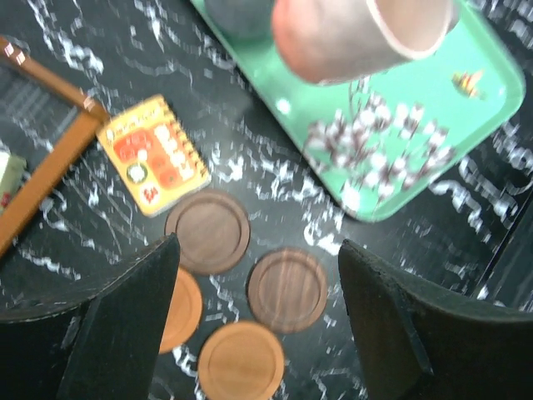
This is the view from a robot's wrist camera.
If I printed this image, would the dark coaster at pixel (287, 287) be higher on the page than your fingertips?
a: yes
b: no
b: no
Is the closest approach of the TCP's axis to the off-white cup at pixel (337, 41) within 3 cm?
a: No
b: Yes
a: No
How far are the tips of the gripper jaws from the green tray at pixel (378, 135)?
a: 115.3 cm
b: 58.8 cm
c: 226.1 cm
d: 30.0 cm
d: 30.0 cm
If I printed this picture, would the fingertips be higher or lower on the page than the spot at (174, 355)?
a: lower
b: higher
b: higher
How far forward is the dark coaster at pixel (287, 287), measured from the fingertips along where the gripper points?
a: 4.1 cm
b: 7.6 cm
b: 7.6 cm
